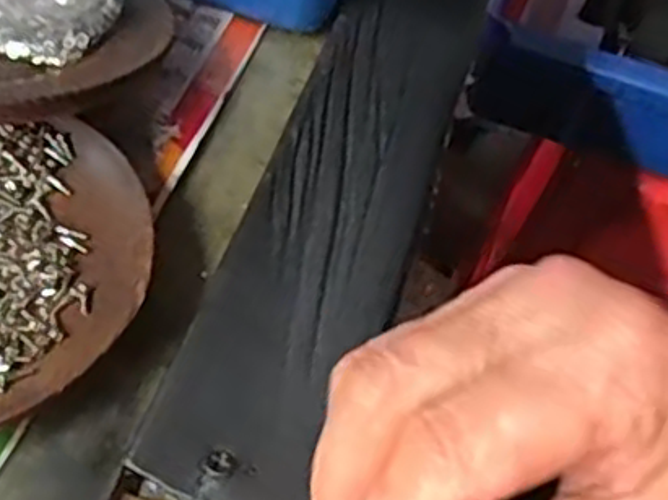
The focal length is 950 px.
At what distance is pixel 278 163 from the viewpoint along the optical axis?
0.299m

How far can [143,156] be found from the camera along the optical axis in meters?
0.300

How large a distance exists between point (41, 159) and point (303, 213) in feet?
0.268

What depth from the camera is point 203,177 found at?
0.305 meters

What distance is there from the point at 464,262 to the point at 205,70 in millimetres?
757

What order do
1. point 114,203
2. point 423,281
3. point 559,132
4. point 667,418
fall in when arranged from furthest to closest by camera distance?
point 423,281 > point 559,132 > point 114,203 > point 667,418

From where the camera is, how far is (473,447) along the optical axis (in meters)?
0.178

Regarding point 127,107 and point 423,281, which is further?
point 423,281

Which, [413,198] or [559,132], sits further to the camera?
[559,132]

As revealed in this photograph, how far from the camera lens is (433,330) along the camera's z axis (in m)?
0.196

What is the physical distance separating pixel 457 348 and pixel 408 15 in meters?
0.186

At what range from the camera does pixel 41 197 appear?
0.918ft

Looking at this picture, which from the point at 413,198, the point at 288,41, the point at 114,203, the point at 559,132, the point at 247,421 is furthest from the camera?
the point at 559,132

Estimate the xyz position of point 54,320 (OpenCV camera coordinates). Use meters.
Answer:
(-0.076, 0.019, 0.253)

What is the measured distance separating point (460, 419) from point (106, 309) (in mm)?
115

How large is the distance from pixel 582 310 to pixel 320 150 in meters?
0.135

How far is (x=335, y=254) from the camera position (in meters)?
0.286

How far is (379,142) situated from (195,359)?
102mm

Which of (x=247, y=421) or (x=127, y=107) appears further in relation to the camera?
(x=127, y=107)

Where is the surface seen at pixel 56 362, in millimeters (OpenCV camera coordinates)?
(-73, 30, 243)

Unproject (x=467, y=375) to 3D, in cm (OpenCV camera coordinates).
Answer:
(2.6, 2.5, 19.2)

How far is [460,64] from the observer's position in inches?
13.26

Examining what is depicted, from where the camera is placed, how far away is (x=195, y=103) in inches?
12.55
